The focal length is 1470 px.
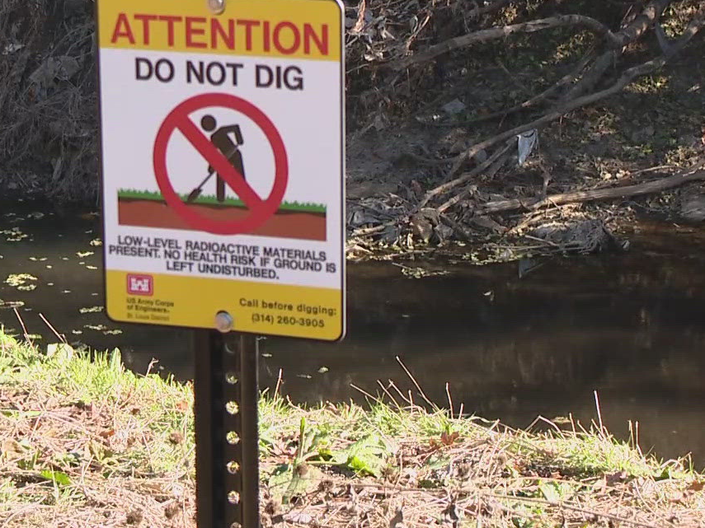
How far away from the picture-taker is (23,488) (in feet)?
14.0

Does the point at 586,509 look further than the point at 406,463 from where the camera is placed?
No

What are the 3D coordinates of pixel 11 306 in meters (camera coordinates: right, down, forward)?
(-2.20, 0.28, 9.41)

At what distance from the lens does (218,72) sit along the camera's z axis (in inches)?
84.6

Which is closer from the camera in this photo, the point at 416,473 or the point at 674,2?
the point at 416,473

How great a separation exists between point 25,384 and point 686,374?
3860 millimetres

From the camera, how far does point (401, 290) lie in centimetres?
975

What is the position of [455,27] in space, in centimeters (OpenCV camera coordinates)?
(89, -205, 1281)

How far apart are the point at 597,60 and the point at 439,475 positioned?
8.74m

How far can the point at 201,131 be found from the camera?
2.17 metres

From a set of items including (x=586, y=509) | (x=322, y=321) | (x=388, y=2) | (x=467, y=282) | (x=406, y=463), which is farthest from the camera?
(x=388, y=2)

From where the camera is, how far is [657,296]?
949 cm

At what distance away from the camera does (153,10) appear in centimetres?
215

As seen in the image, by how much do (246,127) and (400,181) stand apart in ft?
31.6

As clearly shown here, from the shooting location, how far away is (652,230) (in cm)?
1099

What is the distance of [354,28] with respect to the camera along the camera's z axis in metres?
11.5

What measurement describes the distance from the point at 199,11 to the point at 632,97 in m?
10.9

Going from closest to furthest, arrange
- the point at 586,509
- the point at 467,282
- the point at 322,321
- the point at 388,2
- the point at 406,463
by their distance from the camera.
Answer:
the point at 322,321 → the point at 586,509 → the point at 406,463 → the point at 467,282 → the point at 388,2

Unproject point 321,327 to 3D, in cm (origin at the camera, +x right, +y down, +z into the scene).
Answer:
(-5, 9, 218)

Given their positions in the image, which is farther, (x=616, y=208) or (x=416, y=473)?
(x=616, y=208)

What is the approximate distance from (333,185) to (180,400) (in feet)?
12.9

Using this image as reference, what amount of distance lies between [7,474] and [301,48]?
9.01 feet

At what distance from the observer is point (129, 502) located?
13.5 ft
